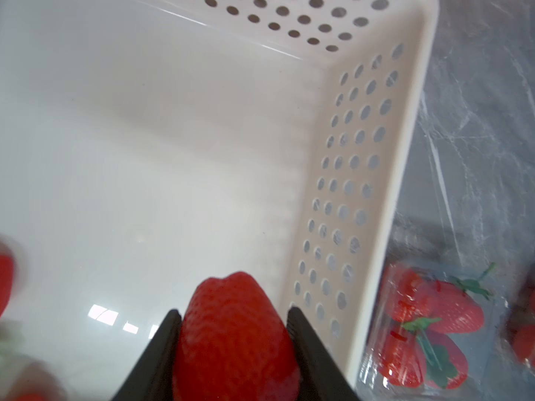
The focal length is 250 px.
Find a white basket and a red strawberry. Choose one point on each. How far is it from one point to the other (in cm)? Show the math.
White basket: pixel (368, 116), depth ≈ 14.2 cm
Red strawberry: pixel (233, 348), depth ≈ 6.4 cm
Difference across the image ≈ 10.6 cm
Depth difference = 14.2 - 6.4 = 7.8 cm
Straight-line distance = √(difference across the image² + depth difference²) = √(10.6² + 7.8²) = 13.2 cm
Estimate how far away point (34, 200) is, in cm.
16.8
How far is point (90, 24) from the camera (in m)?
0.169
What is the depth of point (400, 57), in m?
0.128
